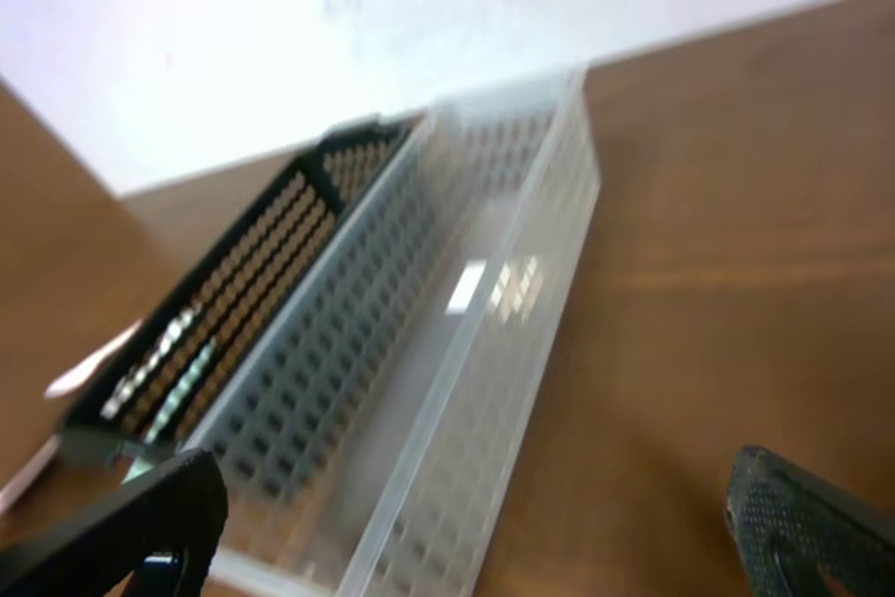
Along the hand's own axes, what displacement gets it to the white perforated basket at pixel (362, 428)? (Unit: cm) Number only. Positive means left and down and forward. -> [+6.1, +12.8, +18.0]
